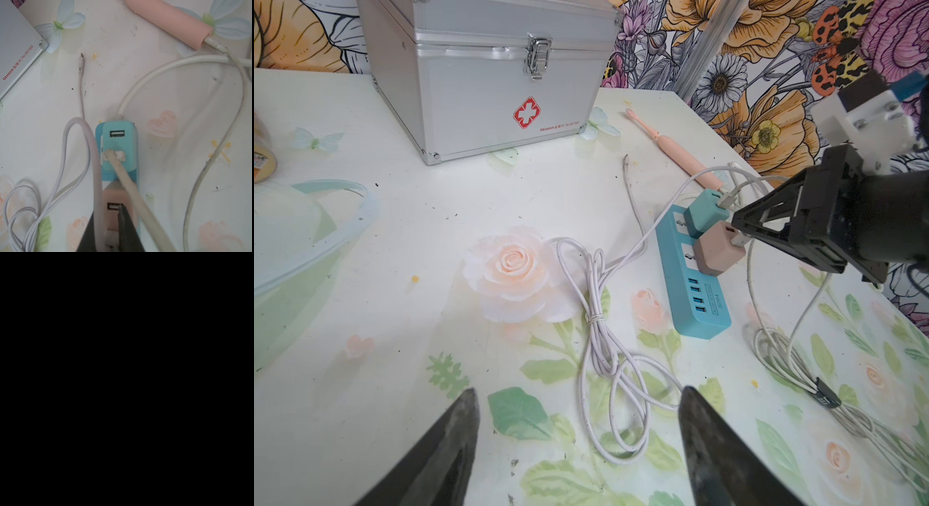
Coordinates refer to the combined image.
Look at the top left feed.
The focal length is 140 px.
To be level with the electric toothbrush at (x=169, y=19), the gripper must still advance 17 centimetres.
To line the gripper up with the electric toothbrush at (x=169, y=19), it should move 8 centimetres to the right and 13 centimetres up.
